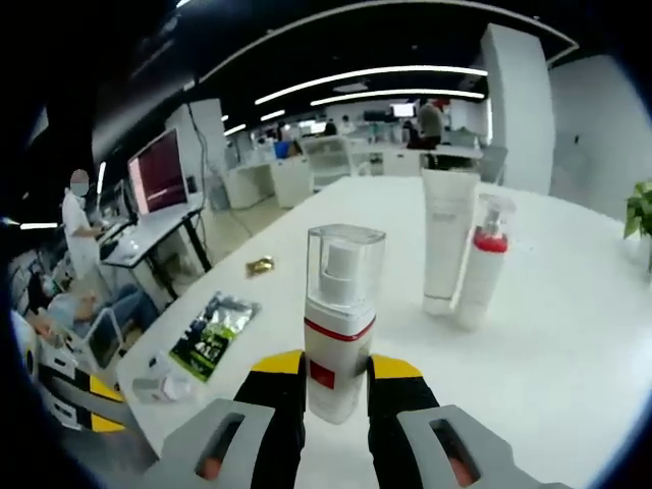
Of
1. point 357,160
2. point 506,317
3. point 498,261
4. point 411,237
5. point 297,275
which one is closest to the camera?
point 498,261

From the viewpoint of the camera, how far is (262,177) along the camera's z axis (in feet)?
11.040

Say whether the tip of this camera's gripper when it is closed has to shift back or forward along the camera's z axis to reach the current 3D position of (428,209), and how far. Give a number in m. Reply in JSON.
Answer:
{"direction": "forward", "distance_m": 0.076}

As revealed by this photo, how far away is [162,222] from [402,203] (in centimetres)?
71.2

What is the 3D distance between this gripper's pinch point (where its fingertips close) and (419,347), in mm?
146

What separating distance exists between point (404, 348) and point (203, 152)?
4777mm

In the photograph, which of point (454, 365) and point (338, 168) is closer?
point (454, 365)

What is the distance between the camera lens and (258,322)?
0.301m

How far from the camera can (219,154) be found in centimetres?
370.1

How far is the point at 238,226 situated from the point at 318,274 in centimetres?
306.7

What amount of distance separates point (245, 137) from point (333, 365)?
17.381 ft

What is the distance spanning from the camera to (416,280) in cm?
33.6

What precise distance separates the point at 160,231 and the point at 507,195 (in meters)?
1.161

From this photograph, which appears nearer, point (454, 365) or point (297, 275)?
point (454, 365)

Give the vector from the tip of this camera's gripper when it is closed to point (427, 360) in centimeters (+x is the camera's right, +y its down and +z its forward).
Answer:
(9.1, 6.7, 8.7)

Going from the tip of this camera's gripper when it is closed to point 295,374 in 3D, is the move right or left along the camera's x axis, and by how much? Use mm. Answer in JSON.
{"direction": "left", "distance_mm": 30}

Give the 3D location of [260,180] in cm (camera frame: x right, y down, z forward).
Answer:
(-135.9, -127.2, 337.0)

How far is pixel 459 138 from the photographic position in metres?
2.838

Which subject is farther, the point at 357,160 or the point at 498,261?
the point at 357,160

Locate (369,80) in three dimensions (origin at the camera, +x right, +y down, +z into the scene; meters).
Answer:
(0.664, -3.896, 3.635)

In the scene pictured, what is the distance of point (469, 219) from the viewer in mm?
190

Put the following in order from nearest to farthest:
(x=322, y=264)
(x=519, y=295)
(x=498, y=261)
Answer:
(x=322, y=264) → (x=498, y=261) → (x=519, y=295)

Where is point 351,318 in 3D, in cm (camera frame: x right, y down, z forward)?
(0.5, 2.5, 8.1)

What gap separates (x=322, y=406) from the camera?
104 mm

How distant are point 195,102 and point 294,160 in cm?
315.4

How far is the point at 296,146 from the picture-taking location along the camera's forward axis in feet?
8.476

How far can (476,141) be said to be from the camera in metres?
2.722
